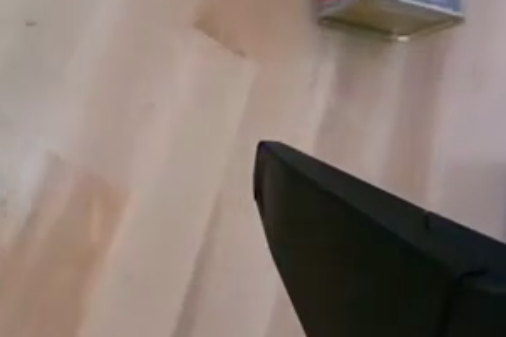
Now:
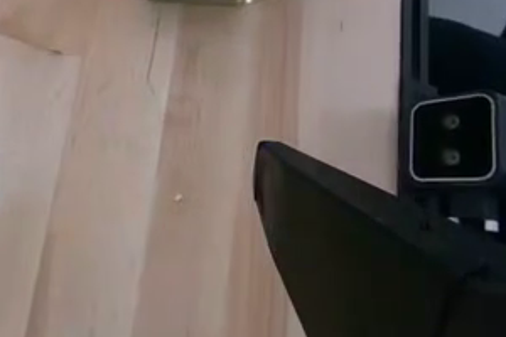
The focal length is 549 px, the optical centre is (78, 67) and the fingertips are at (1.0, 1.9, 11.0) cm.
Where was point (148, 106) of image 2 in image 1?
[307, 115]
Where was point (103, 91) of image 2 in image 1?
[272, 95]
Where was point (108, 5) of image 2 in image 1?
[284, 23]
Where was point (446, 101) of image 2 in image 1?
out of view
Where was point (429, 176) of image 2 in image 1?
out of view
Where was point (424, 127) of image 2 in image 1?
out of view
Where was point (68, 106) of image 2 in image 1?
[242, 102]
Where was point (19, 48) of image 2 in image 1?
[212, 44]
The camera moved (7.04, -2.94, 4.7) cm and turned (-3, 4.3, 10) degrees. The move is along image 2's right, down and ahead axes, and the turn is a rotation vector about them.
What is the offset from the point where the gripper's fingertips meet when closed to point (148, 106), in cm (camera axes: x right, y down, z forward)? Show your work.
In image 1: (307, 115)
Lens distortion: small
Corrected for the turn = (307, 115) rotated by (3, -4.3, -10) degrees = (262, 50)
Disparity in x = 262 - 148 = 114 px
Pixels from centre = 262 - 78 = 184 px
Depth = (focal length × move right - pixels from centre × move ahead) / disparity = (549 × 7.04 - 184 × 4.7) / 114 = (3864.96 - 864.8) / 114 = 3000.16 / 114 = 26.3 cm
Right of the camera = (x - centre x) × depth / focal length = (148 - 78) × 26.3 / 549 = 3.4 cm
Down from the camera = (y - centre y) × depth / focal length = (106 - 67) × 26.3 / 549 = 1.9 cm
From the fingertips = (right, down, depth) - fingertips = (3.4, 1.9, 26.3) - (1.0, 1.9, 11.0) = (2.4, 0.0, 15.3) cm
Between the fingers? no
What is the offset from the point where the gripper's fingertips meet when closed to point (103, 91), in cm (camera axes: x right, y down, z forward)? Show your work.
In image 1: (272, 95)
Lens distortion: small
Corrected for the turn = (272, 95) rotated by (3, -4.3, -10) degrees = (226, 36)
Disparity in x = 226 - 103 = 123 px
Pixels from centre = 226 - 78 = 148 px
Depth = (focal length × move right - pixels from centre × move ahead) / disparity = (549 × 7.04 - 148 × 4.7) / 123 = (3864.96 - 695.6) / 123 = 3169.36 / 123 = 25.8 cm
Right of the camera = (x - centre x) × depth / focal length = (103 - 78) × 25.8 / 549 = 1.2 cm
Down from the camera = (y - centre y) × depth / focal length = (91 - 67) × 25.8 / 549 = 1.1 cm
From the fingertips = (right, down, depth) - fingertips = (1.2, 1.1, 25.8) - (1.0, 1.9, 11.0) = (0.2, -0.8, 14.8) cm
Between the fingers? no
